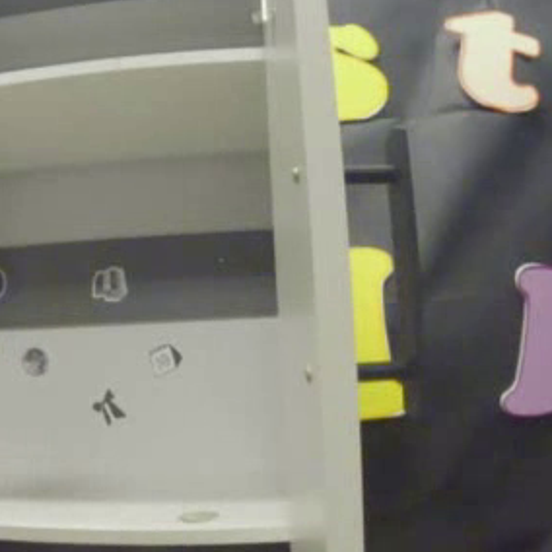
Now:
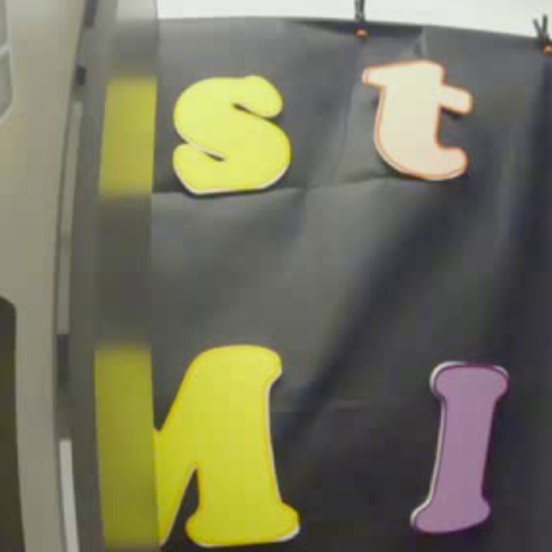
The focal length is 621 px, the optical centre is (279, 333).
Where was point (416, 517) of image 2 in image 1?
[505, 401]
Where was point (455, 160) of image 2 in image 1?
[529, 95]
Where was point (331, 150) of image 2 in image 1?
[422, 87]
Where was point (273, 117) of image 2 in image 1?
[370, 59]
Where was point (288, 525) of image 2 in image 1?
[397, 405]
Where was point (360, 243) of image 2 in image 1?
[451, 164]
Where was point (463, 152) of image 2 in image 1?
[535, 89]
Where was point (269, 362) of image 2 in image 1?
[382, 261]
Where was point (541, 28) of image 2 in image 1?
out of view
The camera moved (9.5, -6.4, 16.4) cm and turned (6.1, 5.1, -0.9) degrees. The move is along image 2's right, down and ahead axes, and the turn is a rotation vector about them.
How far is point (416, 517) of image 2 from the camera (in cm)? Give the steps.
Same point in image 1: (505, 401)
Lens distortion: too large to triangulate
Depth ~ 86.5 cm
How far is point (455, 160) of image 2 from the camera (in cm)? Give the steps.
Same point in image 1: (529, 95)
Lens distortion: too large to triangulate
Depth ~ 93.3 cm
